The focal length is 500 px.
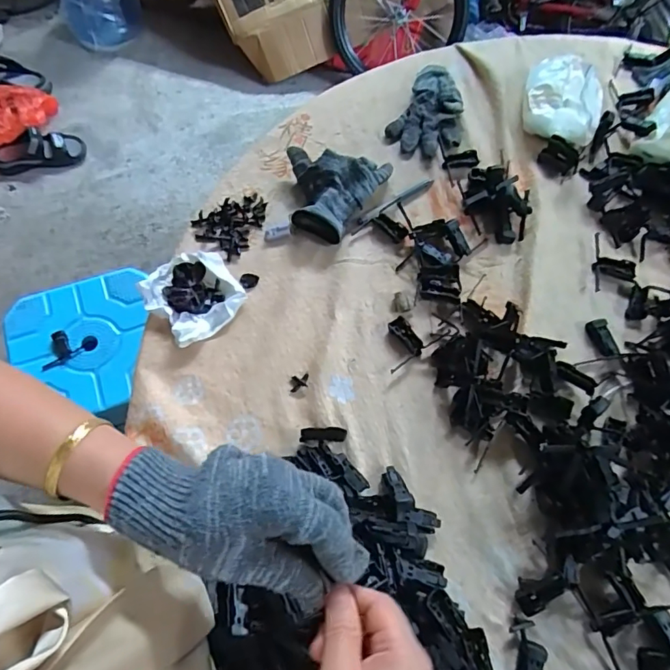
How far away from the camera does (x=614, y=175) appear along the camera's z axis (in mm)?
651

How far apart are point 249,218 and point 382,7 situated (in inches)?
65.37

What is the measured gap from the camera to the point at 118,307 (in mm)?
890

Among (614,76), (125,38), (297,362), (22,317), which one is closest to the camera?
(297,362)

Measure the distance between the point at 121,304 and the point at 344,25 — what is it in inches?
59.73

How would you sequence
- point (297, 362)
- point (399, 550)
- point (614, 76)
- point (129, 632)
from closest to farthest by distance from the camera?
point (129, 632) < point (399, 550) < point (297, 362) < point (614, 76)

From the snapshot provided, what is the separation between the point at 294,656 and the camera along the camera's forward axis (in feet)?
1.243

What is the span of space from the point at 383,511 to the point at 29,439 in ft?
1.010

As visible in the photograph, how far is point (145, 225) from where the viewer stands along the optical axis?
165.6 cm

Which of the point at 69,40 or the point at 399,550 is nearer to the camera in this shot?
the point at 399,550

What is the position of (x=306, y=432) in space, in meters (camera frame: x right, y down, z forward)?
(-0.029, 0.099, 0.504)

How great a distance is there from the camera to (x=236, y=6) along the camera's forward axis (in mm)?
2002

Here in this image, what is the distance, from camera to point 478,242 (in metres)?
0.632

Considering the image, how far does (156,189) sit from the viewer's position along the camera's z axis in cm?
174.0

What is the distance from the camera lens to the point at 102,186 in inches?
67.80

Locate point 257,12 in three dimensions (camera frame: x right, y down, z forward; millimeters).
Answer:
(-292, -1214, 1879)

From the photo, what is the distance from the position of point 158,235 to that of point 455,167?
1.203m

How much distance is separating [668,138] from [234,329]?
24.40 inches

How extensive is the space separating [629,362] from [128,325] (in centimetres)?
76.2

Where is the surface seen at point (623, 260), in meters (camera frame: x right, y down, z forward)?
(0.359, -0.092, 0.620)

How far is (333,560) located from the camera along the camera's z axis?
0.288 m

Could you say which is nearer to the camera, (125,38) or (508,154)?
(508,154)

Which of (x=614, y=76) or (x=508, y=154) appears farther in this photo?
(x=614, y=76)
